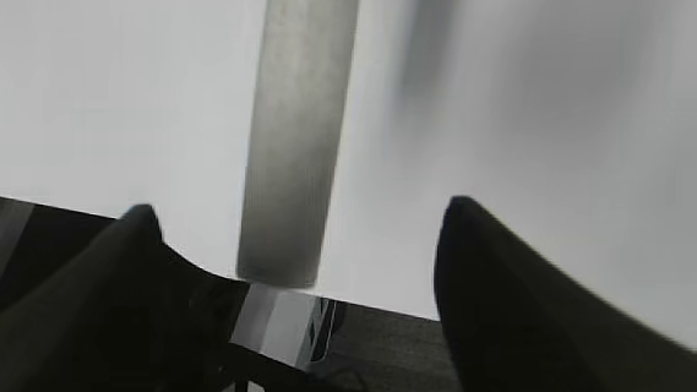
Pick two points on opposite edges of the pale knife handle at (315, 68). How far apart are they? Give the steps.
Actual size ~ 1.8 cm
Opposite edges: (259, 61), (349, 73)
Size in pixels = sqrt((349 - 259)**2 + (73 - 61)**2) = 91 px
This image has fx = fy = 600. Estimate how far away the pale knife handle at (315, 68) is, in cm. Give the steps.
Depth = focal length * actual size / size in pixels = 600 * 1.8 / 91 = 11.9 cm
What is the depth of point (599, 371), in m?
0.067
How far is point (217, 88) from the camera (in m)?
0.277
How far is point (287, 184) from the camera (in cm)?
12.4
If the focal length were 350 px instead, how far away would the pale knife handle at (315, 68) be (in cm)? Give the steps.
Depth = focal length * actual size / size in pixels = 350 * 1.8 / 91 = 6.9 cm
